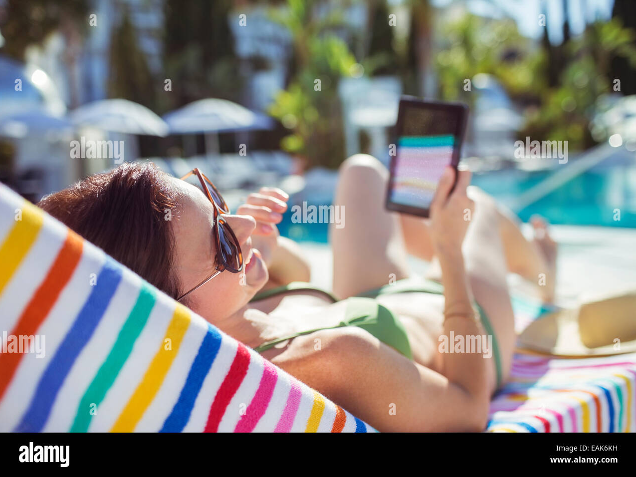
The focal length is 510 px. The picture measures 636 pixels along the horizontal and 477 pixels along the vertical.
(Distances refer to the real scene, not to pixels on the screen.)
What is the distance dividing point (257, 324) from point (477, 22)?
21.2 m

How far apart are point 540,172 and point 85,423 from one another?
1459 centimetres

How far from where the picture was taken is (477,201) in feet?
8.15

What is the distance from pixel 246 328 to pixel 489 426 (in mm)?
796

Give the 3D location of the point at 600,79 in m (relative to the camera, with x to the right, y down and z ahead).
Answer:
(10.56, -5.96, 18.89)

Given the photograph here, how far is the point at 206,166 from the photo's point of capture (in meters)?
15.6

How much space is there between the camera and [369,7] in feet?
65.6

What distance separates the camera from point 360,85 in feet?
44.7

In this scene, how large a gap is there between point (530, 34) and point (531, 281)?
95.5 feet

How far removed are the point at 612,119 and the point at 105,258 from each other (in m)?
20.4

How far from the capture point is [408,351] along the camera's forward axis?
1.52 m

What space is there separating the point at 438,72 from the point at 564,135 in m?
5.38

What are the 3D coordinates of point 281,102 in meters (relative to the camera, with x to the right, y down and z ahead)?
(-1.00, -3.70, 13.72)

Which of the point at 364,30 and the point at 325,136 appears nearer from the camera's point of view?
the point at 325,136

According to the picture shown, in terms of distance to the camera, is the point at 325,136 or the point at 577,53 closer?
the point at 325,136

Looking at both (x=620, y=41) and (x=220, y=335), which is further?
(x=620, y=41)

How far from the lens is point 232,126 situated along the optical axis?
12814 millimetres

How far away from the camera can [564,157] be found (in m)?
16.6

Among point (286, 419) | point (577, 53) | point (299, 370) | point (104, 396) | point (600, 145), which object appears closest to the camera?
point (104, 396)

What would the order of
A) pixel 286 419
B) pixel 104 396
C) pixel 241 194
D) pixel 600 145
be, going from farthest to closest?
pixel 600 145
pixel 241 194
pixel 286 419
pixel 104 396

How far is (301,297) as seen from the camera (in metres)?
1.88

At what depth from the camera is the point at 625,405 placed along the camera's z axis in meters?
1.73

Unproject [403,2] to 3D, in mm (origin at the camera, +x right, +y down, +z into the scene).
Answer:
(2860, -7903, 16937)
